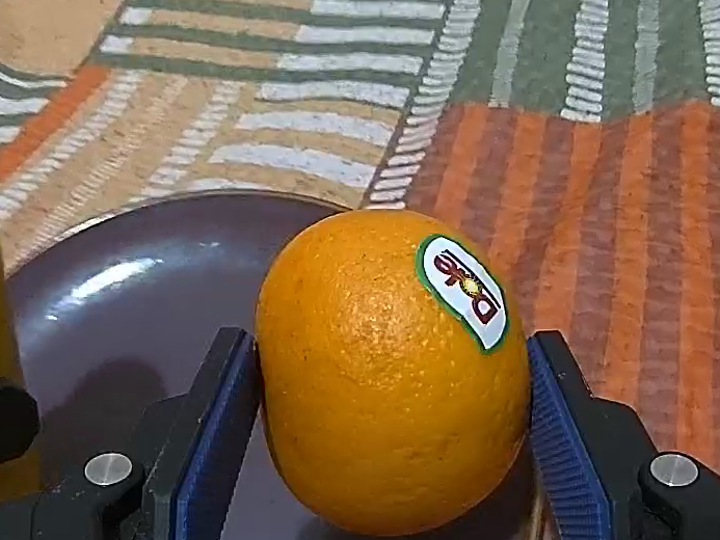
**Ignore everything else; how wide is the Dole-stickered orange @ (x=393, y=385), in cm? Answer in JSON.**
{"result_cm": 4.6}

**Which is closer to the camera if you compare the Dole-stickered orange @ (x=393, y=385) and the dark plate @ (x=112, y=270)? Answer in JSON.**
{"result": "Dole-stickered orange"}

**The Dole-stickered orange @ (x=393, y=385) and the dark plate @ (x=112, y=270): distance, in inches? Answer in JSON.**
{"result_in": 5.8}

